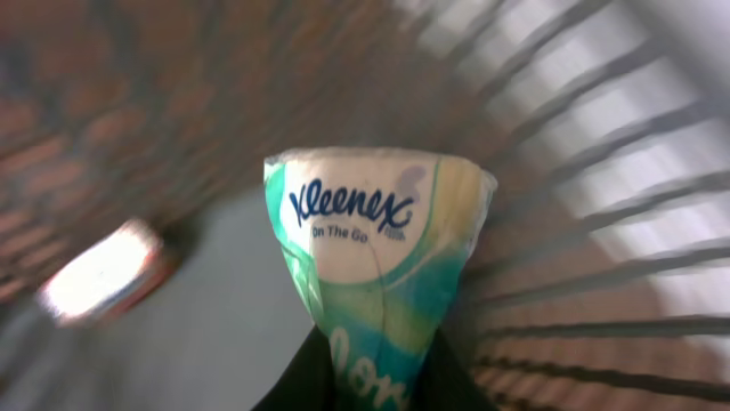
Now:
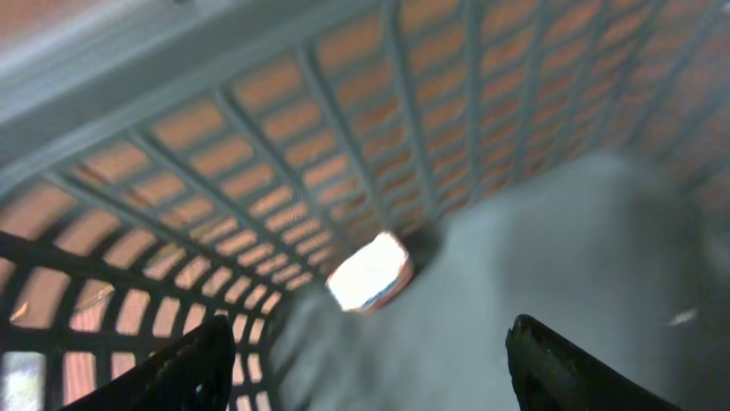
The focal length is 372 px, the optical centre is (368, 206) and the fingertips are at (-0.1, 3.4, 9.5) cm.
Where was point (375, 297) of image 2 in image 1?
[115, 297]
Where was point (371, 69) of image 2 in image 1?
[80, 39]
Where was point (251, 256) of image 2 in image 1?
out of view
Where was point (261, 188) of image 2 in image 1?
out of view
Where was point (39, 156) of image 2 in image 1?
out of view
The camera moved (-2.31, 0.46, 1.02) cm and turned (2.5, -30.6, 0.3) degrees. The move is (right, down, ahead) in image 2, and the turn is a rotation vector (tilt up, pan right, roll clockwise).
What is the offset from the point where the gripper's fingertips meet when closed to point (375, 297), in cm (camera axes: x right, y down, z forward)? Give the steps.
Same point in image 1: (115, 297)
Lens distortion: small, but the parallax is too slight for a reliable depth
Estimated depth ≈ 24.6 cm
Right of the camera = (x - centre x) · depth / focal length = (375 - 368) · 24.6 / 372 = 0.5 cm
Down from the camera = (y - centre y) · depth / focal length = (297 - 206) · 24.6 / 372 = 6.0 cm
Offset = (right, down, depth) - fingertips = (0.5, 6.0, 24.6) - (-0.1, 3.4, 9.5) = (0.6, 2.6, 15.1) cm
Between the fingers? no
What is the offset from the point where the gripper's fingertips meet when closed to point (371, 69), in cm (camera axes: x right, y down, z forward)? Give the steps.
Same point in image 1: (80, 39)
Lens distortion: small
Corrected for the turn = (80, 39) rotated by (-2.5, 30.6, -0.3) degrees = (323, 90)
Shift in x = 323 - 371 = -48 px
Pixels from centre = 323 - 368 = -45 px
Depth = (focal length · move right - pixels from centre · move ahead) / shift = (372 · (-2.31) - (-45) · 1.02) / (-48) = (-859.32 - (-45.9)) / (-48) = -813.42 / (-48) = 16.9 cm
Right of the camera = (x - centre x) · depth / focal length = (371 - 368) · 16.9 / 372 = 0.1 cm
Down from the camera = (y - centre y) · depth / focal length = (69 - 206) · 16.9 / 372 = -6.2 cm
Offset = (right, down, depth) - fingertips = (0.1, -6.2, 16.9) - (-0.1, 3.4, 9.5) = (0.2, -9.6, 7.4) cm
Between the fingers? no
